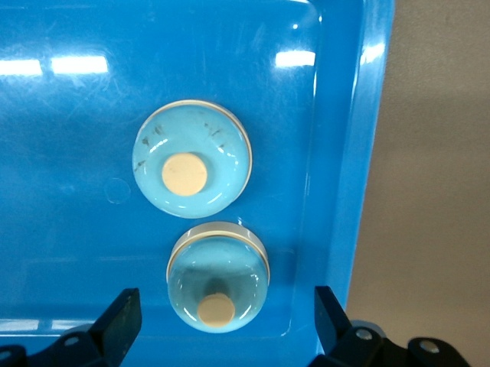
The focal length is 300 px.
Query: Which way should the camera pan to push the tray seen at (367, 115) out of the frame as quickly as possible: right or left?
Result: left
Query: If this photo were rotated 180 degrees, which side would the tray seen at (367, 115) be on, left or right?
Result: left
